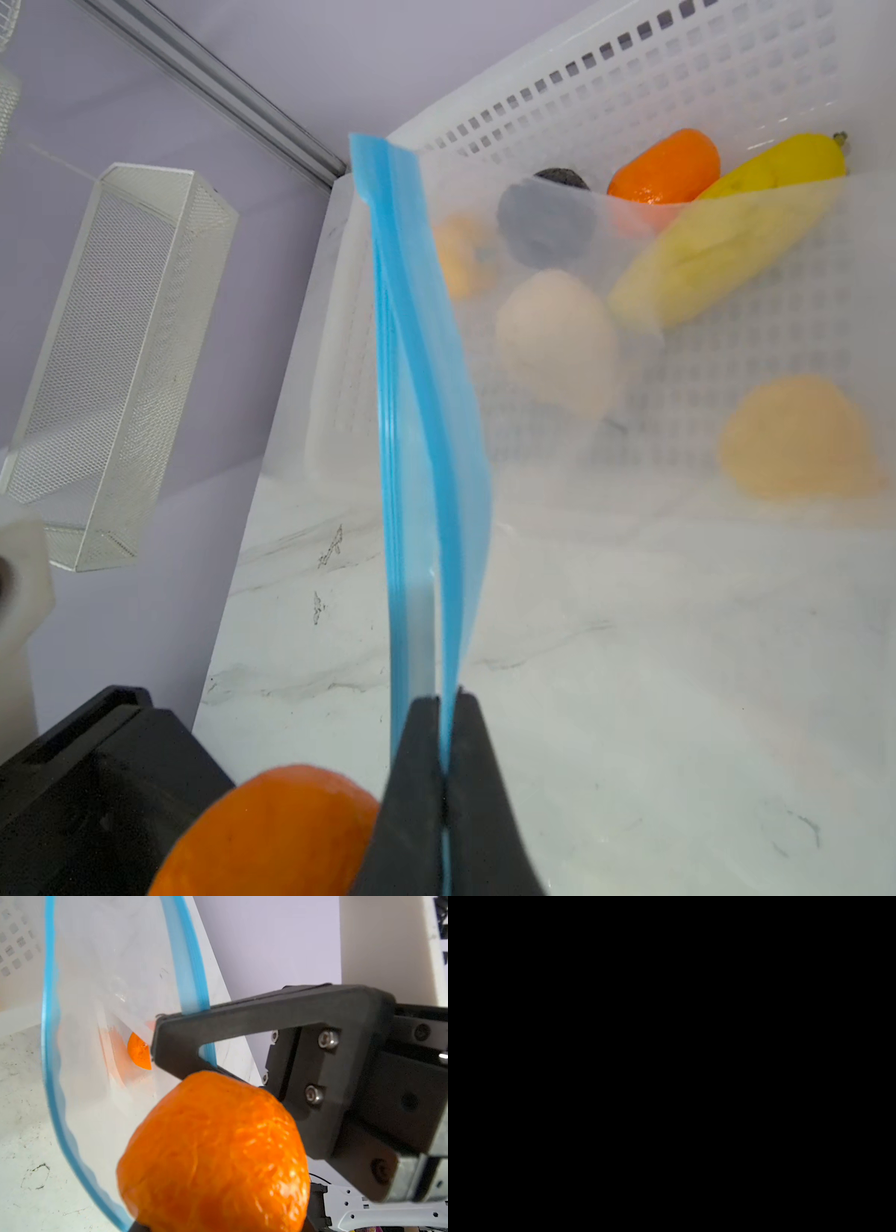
I want the one farther from the camera, the orange fruit seen at (x=214, y=1179) or point (x=363, y=959). Tell me briefly.
Answer:
point (x=363, y=959)
How far is point (x=384, y=1111) from me, looking through this camera? Give it in inches. Tell me briefly.
Answer:
Looks like 4.0 inches.
Estimate how far from the lens point (x=431, y=1042) is. Give it in inches. Tell me briefly.
Answer:
Roughly 3.7 inches from the viewpoint.
how far apart point (x=228, y=1174) and point (x=99, y=1231)
Give it in inches. Tell me briefly.
Answer:
About 11.4 inches apart.
Compare the depth of point (x=99, y=1231) and point (x=419, y=1114); which is closer to the camera? Answer in a sentence.
Answer:
The closer one is point (x=419, y=1114).
how far away is point (x=269, y=1023) from the camera in this shot
Give it in inches. Tell me briefly.
Answer:
Approximately 3.9 inches.
What's the depth of point (x=228, y=1174) in this frame? Give it in inches. Tell me briefly.
Answer:
Roughly 2.5 inches from the viewpoint.
Determine the distance from point (x=419, y=1114) to the orange fruit seen at (x=214, y=1179). Give it in inches. Answer in a sentence.
Answer:
My estimate is 2.9 inches.
